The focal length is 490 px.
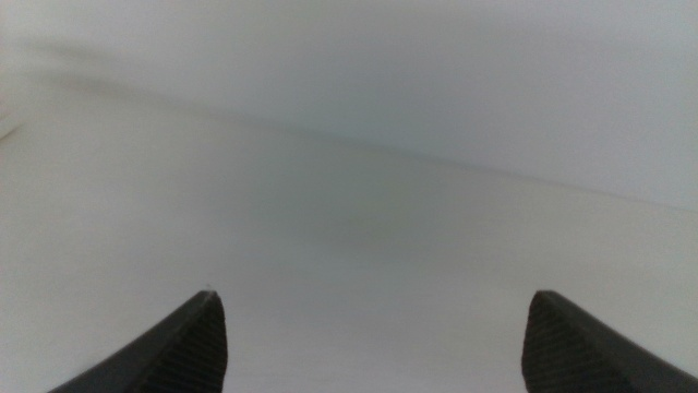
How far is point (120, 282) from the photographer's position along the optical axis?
1.515ft

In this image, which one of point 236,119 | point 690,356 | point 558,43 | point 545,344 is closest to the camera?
point 545,344

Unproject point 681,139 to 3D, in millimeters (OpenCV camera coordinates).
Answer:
(349, -60, 521)

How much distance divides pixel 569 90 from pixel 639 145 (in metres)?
0.100

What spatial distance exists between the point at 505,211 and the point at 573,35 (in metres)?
0.197

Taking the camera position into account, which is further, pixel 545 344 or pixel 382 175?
pixel 382 175

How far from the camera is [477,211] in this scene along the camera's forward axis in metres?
0.569

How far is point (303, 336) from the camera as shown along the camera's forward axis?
1.377ft

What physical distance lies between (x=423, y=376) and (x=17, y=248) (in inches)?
15.84

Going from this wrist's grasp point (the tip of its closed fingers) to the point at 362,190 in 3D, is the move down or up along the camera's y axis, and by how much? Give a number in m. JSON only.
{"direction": "up", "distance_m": 0.038}

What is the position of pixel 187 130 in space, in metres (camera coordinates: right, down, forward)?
(-0.219, -0.088, 0.668)

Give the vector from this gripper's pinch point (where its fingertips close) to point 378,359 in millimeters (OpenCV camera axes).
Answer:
(18, 103, 288)

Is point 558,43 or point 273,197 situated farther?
point 273,197

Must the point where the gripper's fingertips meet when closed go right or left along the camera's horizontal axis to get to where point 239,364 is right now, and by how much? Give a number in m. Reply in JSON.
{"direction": "left", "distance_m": 0.094}

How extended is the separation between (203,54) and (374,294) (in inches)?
16.08

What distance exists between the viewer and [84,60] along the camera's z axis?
2.417 ft

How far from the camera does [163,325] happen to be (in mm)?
95

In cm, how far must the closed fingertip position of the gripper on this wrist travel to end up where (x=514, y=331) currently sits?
35.5

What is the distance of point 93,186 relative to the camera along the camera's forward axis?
22.18 inches

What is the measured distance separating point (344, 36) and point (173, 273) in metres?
0.325

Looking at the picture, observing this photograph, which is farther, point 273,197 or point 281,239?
point 273,197

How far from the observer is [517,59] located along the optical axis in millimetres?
530

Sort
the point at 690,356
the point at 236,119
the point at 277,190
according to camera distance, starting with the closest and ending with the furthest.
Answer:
the point at 690,356 → the point at 277,190 → the point at 236,119

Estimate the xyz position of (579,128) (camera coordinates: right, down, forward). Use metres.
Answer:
(0.258, -0.076, 0.554)

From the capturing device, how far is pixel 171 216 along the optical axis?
0.539 meters

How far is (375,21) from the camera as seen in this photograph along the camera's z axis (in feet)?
1.824

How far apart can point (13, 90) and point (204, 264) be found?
459 mm
